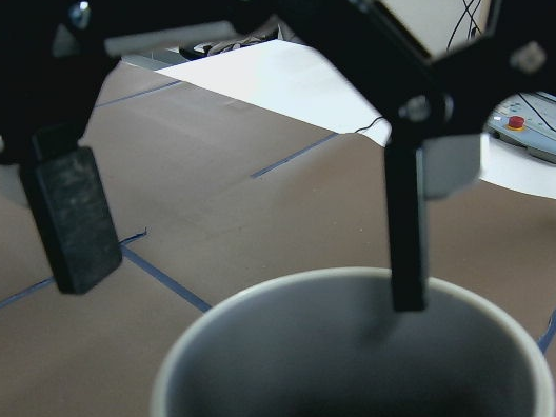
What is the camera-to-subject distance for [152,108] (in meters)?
0.888

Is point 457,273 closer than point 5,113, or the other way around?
point 5,113

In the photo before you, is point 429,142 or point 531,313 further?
point 531,313

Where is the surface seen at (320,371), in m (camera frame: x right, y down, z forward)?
(0.012, 0.047, 0.139)

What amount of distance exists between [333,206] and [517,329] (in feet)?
1.619

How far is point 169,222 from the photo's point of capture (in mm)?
578

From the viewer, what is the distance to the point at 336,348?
0.138m

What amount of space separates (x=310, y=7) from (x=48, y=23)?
0.061 m

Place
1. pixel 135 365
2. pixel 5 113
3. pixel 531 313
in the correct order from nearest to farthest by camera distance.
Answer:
pixel 5 113 < pixel 135 365 < pixel 531 313

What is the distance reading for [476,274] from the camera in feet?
1.592

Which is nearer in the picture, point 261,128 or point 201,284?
point 201,284

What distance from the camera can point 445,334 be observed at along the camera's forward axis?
12.3cm

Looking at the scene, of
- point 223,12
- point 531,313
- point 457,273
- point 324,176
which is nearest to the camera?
point 223,12

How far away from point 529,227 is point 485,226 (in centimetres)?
4.9

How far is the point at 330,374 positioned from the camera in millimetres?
140

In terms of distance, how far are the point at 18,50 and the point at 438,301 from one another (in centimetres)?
12.1

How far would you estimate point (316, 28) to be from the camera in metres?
0.115

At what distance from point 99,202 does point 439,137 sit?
0.341 ft

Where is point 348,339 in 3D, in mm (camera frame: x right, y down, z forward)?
(20, 37, 137)

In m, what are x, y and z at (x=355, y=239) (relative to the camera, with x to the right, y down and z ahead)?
(0.086, 0.035, 0.540)

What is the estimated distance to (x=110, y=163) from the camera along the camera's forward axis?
71.0 centimetres

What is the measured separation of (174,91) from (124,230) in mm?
476

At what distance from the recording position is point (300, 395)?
0.461 feet
